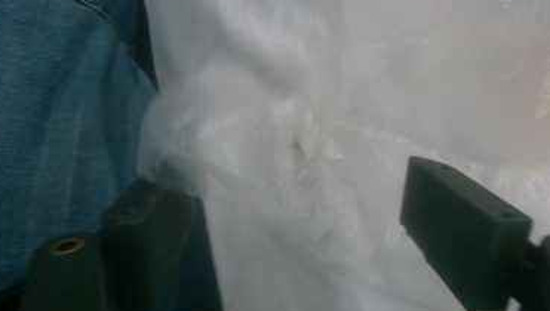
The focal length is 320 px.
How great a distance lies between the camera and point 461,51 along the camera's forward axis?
0.632 ft

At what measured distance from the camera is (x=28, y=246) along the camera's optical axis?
0.14 meters

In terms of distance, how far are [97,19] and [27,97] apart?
2.82 inches

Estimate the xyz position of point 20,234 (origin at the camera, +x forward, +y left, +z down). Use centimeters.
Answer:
(14.5, 11.7, 3.6)

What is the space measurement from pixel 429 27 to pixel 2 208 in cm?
24.5

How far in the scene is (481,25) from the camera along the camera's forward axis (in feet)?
0.65

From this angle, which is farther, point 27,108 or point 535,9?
point 535,9

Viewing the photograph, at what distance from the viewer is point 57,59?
0.590ft

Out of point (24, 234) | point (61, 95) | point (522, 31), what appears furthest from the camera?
point (522, 31)

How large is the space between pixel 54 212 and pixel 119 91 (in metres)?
0.08

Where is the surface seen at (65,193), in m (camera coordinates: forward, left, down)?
(0.158, 0.104, 0.019)

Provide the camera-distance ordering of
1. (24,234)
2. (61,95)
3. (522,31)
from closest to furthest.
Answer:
1. (24,234)
2. (61,95)
3. (522,31)

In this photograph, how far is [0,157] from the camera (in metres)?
0.15

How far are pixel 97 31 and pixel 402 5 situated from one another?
7.55 inches

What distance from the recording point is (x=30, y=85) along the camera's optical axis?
0.552ft

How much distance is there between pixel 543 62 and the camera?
19.2 centimetres

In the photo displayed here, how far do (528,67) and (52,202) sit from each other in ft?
0.89

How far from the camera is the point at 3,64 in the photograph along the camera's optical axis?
0.17 m

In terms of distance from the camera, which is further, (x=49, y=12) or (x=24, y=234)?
(x=49, y=12)

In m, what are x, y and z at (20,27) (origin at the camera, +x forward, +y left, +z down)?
(0.174, 0.141, -0.071)

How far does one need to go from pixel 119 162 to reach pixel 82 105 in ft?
0.13

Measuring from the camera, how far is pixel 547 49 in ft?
0.64
